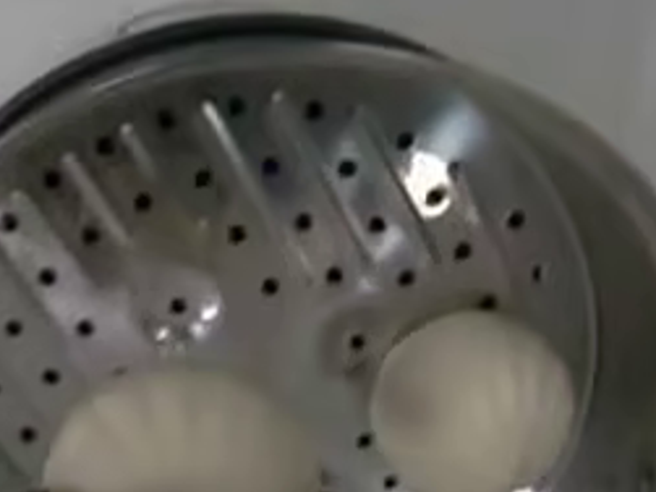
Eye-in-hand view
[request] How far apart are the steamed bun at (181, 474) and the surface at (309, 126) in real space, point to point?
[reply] approximately 14.2 cm
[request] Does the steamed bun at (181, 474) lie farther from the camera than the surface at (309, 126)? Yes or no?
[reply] no
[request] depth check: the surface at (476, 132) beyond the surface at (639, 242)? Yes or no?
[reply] yes
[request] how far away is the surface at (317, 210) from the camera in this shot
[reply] approximately 32.5 cm
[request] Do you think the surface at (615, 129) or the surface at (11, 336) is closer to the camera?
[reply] the surface at (11, 336)
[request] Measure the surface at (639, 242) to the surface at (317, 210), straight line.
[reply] approximately 10.6 cm
